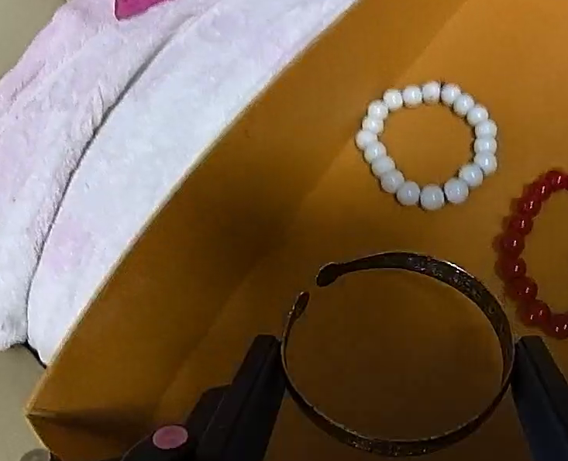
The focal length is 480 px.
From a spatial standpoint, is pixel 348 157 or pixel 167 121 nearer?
pixel 348 157

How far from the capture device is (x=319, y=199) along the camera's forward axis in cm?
19.6

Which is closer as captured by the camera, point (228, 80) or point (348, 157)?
point (348, 157)

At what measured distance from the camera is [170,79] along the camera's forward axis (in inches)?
11.15

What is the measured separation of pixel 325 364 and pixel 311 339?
0.035ft

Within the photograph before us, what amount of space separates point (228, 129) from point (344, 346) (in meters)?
0.082

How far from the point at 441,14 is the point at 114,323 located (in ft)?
0.713

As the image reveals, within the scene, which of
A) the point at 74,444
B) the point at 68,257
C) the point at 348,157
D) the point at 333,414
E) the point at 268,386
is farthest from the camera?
the point at 68,257

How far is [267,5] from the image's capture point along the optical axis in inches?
12.22

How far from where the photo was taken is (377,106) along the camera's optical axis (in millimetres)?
207

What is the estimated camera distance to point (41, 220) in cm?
26.0

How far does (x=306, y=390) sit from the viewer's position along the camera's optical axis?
15.5 centimetres

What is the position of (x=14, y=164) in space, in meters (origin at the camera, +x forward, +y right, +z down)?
(0.305, -0.199, -0.045)

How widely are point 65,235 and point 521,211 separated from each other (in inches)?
9.05

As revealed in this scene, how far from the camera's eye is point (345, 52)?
0.589 ft

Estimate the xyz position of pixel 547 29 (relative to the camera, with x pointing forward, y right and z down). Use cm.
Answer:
(21.9, 14.2, -11.4)

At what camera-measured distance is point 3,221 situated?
11.11 inches
